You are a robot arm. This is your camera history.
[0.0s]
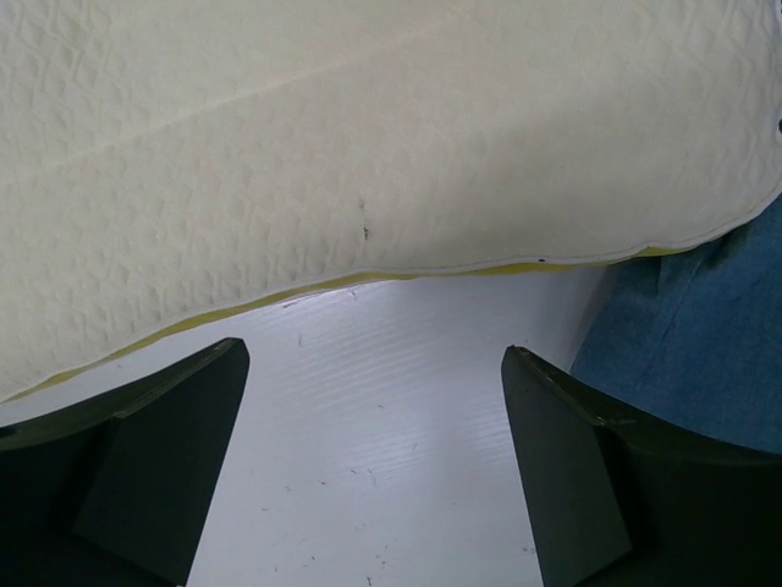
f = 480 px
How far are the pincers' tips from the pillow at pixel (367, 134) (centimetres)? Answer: The gap is 10.4 centimetres.
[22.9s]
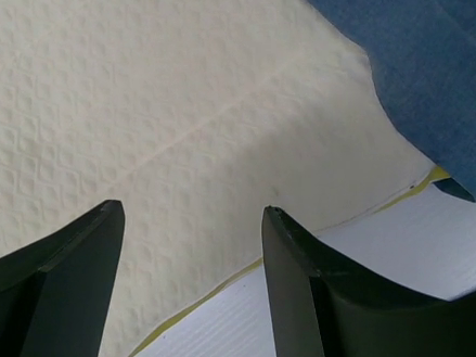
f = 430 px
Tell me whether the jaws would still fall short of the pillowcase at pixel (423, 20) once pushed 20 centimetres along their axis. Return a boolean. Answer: false
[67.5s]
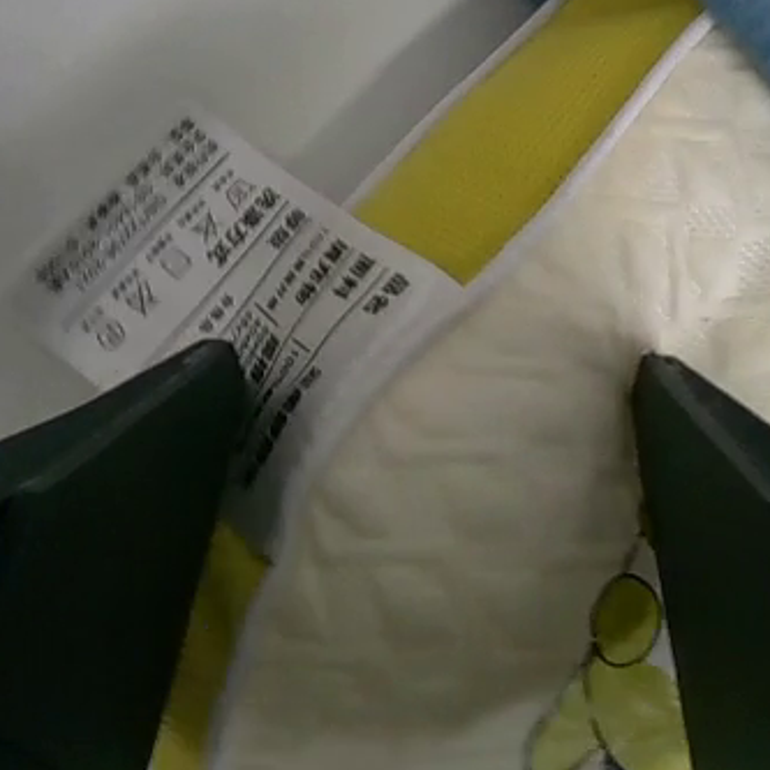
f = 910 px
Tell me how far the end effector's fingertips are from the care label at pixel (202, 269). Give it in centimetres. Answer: approx 4.0 centimetres
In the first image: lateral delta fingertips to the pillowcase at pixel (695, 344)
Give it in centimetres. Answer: 16.5 centimetres right, approximately.
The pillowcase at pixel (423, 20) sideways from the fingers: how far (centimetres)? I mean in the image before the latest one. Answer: 11.9 centimetres right, more or less.
